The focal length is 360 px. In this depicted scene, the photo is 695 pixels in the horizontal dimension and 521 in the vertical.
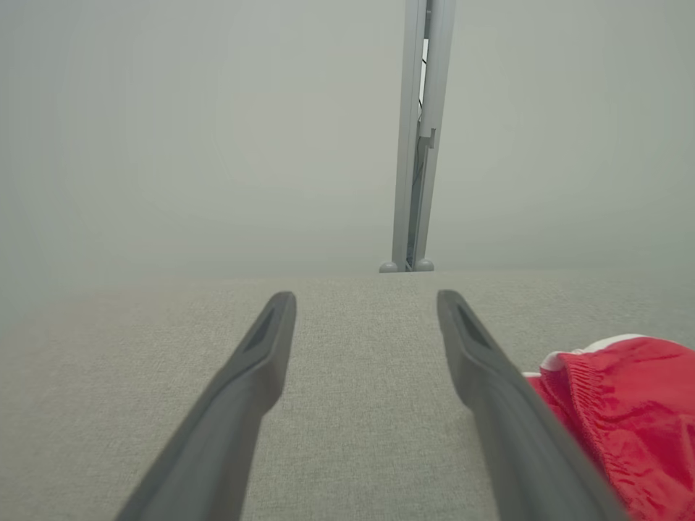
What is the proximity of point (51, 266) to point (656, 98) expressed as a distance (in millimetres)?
1137

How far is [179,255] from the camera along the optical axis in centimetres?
68.8

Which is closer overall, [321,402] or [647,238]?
[321,402]

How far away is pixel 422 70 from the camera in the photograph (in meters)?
0.548

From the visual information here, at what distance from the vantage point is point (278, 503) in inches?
7.90

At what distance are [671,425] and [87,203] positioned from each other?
79.5 centimetres

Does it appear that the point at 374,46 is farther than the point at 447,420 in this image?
Yes

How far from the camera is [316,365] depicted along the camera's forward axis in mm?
293

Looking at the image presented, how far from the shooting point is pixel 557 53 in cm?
52.7

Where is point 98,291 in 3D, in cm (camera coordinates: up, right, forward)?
(-3.6, -29.3, 43.3)

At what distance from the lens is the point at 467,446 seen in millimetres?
221

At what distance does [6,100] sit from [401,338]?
683mm

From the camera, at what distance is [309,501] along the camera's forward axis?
0.658ft

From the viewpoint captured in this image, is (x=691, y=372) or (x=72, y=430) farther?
(x=72, y=430)

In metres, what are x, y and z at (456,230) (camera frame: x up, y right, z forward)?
(0.058, 0.213, 0.686)

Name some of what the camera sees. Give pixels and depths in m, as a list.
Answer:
- garment (663,420): 0.178 m

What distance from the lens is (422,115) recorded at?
0.579 metres

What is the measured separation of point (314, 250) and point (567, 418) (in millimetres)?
536
